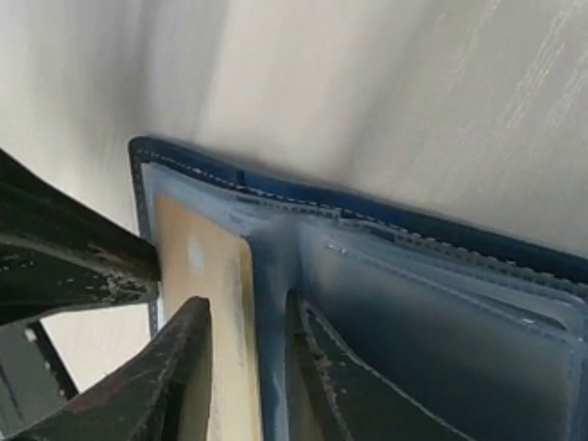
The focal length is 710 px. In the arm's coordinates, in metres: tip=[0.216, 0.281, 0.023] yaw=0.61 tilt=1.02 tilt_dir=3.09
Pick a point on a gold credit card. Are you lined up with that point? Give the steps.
Gold credit card: at (205, 259)
Where the gripper would land if lowered vertically: (265, 305)
Error right in the picture ≈ -0.024 m
Error up in the picture ≈ 0.003 m
Picture right, in the arm's axes = (cos(yaw), sin(yaw)) = (cos(0.61), sin(0.61)) = (0.820, 0.573)
Picture up, in the arm's axes = (-sin(yaw), cos(yaw)) = (-0.573, 0.820)
Move = error right * picture right + error up * picture up = -0.024 * (0.820, 0.573) + 0.003 * (-0.573, 0.820) = (-0.021, -0.011) m
Goal = tip + move = (0.216, 0.281) + (-0.021, -0.011) = (0.195, 0.270) m
Distance to move = sqrt((-0.021)^2 + (-0.011)^2) = 0.024 m
Lined up (within 0.02 m)? 0.024 >= 0.02, so no
